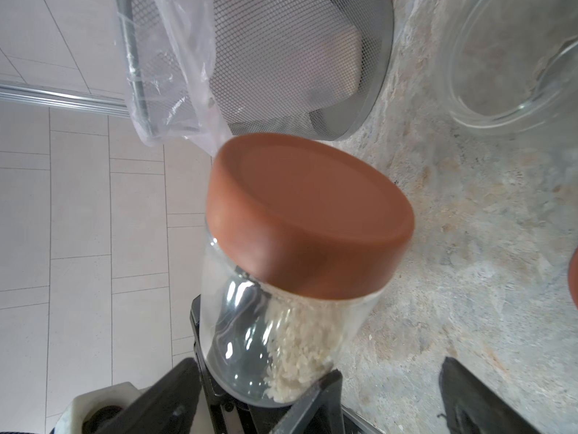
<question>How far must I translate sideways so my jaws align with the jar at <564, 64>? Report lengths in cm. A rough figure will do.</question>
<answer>About 18 centimetres right.</answer>
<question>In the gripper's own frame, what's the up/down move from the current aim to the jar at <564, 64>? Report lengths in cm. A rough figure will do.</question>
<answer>Target offset 11 centimetres up.</answer>
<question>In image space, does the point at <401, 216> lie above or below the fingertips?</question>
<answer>In the photo, the point at <401, 216> is above the fingertips.</answer>
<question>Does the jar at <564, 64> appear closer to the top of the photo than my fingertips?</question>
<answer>Yes.</answer>
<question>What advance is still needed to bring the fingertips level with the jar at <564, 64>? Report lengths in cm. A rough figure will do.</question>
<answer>15 centimetres ahead.</answer>
